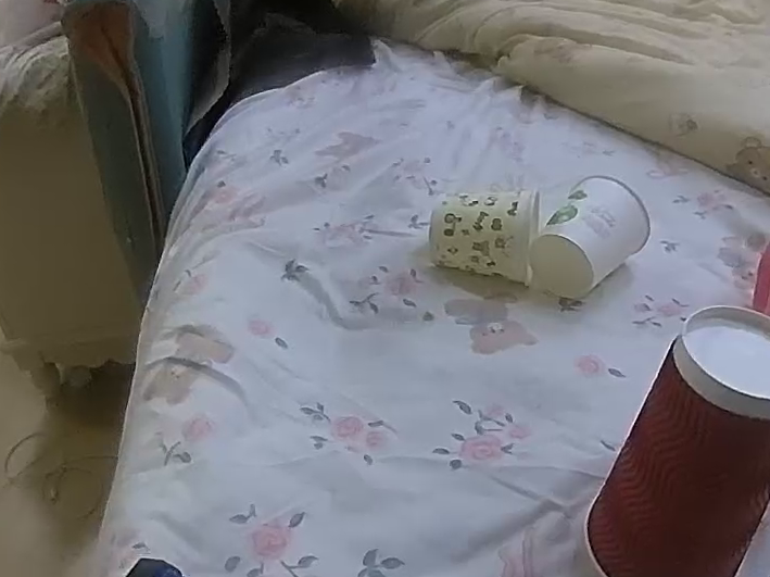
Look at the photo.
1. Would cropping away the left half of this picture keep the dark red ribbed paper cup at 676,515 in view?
Yes.
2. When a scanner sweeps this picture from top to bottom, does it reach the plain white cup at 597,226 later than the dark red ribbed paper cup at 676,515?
No.
